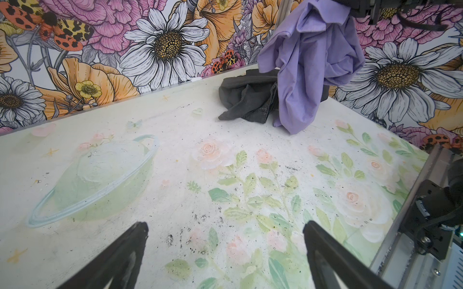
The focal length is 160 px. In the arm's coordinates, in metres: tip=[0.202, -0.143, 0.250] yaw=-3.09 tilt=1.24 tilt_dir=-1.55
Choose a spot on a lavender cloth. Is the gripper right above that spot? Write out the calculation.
Lavender cloth: at (312, 47)
Spot straight below the gripper: (215, 283)
Error right in the image: about 0.213 m
Error up in the image: about 0.382 m
Image right, in the arm's axes = (cos(yaw), sin(yaw)) = (cos(-3.09), sin(-3.09)) = (-0.999, -0.052)
Image up, in the arm's axes = (-sin(yaw), cos(yaw)) = (0.052, -0.999)
Move = error right * image right + error up * image up = 0.213 * (-0.999, -0.052) + 0.382 * (0.052, -0.999) = (-0.193, -0.393) m
New position = tip + move = (0.202, -0.143) + (-0.193, -0.393) = (0.009, -0.536) m
Length of the move = sqrt((-0.193)^2 + (-0.393)^2) = 0.438 m
Lined up (within 0.02 m)? 0.438 >= 0.02, so no
